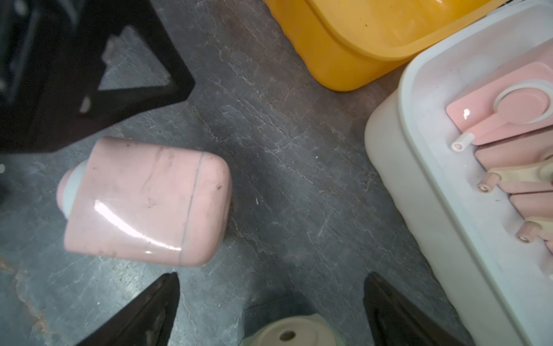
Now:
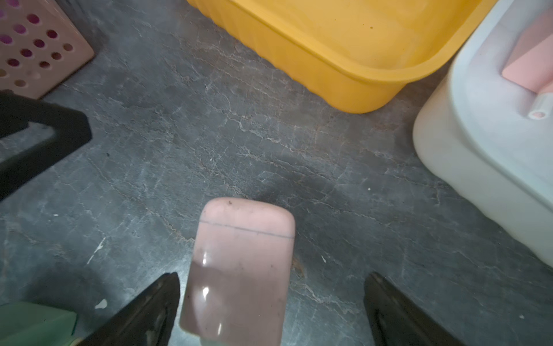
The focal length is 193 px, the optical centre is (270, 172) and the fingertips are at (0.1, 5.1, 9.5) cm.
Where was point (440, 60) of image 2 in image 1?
[404, 52]
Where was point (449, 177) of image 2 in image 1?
[381, 167]
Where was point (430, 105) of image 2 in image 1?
[384, 103]
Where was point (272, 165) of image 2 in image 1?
[238, 103]
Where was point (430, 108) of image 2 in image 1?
[383, 106]
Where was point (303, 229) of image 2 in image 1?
[247, 170]
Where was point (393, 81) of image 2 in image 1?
[363, 50]
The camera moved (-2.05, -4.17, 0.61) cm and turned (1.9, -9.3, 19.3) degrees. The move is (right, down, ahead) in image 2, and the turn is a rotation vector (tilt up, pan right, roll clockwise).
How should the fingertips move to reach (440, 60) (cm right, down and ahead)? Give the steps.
Same point in image 1: (404, 52)
Lens distortion: small
Without the rotation = (404, 52) rotated by (-1.9, 9.3, -19.3) degrees = (398, 1)
Parallax in y = 1 - 60 = -59 px
Pixels from centre = 1 - 172 = -171 px
Depth = (focal length * move down - pixels from centre * move ahead) / parallax = (193 * (-4.17) - (-171) * 0.61) / (-59) = (-804.81 - (-104.31)) / (-59) = -700.5 / (-59) = 11.9 cm
Right of the camera ≈ 10.5 cm
Down from the camera ≈ -6.4 cm
Offset = (right, down, depth) - fingertips = (10.5, -6.4, 11.9) - (0.1, 5.1, 9.5) = (10.4, -11.5, 2.4) cm
If I closed now, would that point be between the fingertips? no
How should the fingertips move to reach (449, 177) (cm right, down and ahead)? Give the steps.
Same point in image 1: (381, 167)
Lens distortion: small
Without the rotation = (381, 167) rotated by (-1.9, 9.3, -19.3) degrees = (418, 127)
Parallax in y = 127 - 177 = -50 px
Pixels from centre = 127 - 172 = -45 px
Depth = (focal length * move down - pixels from centre * move ahead) / parallax = (193 * (-4.17) - (-45) * 0.61) / (-50) = (-804.81 - (-27.45)) / (-50) = -777.36 / (-50) = 15.5 cm
Right of the camera = (x - centre x) * depth / focal length = (449 - 270) * 15.5 / 193 = 14.4 cm
Down from the camera = (y - centre y) * depth / focal length = (177 - 172) * 15.5 / 193 = 0.4 cm
Offset = (right, down, depth) - fingertips = (14.4, 0.4, 15.5) - (0.1, 5.1, 9.5) = (14.3, -4.7, 6.0) cm
If I closed now, would that point be between the fingertips? no
